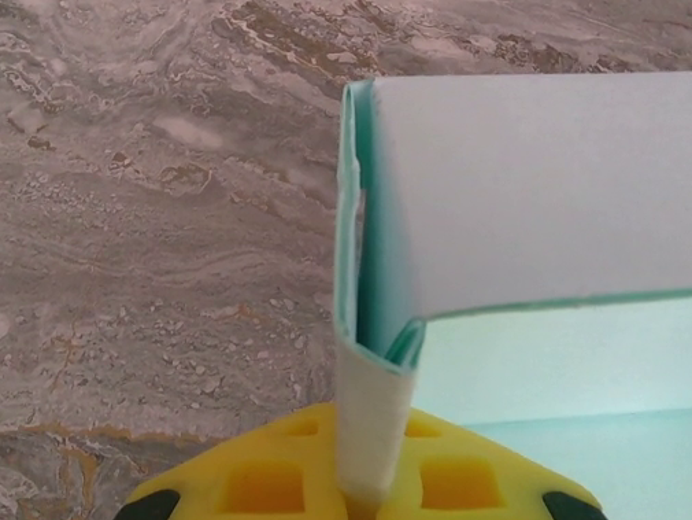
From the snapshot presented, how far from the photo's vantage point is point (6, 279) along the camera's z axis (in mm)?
208

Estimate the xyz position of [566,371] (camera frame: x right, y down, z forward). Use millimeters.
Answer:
(50, 25, 123)

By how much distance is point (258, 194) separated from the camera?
24.7 cm

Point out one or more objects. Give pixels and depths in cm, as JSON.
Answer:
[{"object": "paper box", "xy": [578, 192], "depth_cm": 5.7}]

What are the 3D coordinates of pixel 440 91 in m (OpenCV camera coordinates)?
(0.012, -0.021, 0.066)

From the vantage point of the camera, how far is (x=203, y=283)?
0.737 feet

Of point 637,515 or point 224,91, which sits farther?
point 224,91

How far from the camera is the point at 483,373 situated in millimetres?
120

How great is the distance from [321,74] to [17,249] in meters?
0.167

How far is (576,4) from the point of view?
0.360 m

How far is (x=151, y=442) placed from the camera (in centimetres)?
19.7

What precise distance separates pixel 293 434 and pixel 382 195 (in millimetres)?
40

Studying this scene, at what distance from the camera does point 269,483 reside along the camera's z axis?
0.237 ft

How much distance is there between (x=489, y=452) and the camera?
73 millimetres

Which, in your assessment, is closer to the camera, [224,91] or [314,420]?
[314,420]

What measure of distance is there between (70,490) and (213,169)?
139 millimetres

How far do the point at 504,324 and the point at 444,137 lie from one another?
0.055 meters

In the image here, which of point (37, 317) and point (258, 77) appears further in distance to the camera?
point (258, 77)
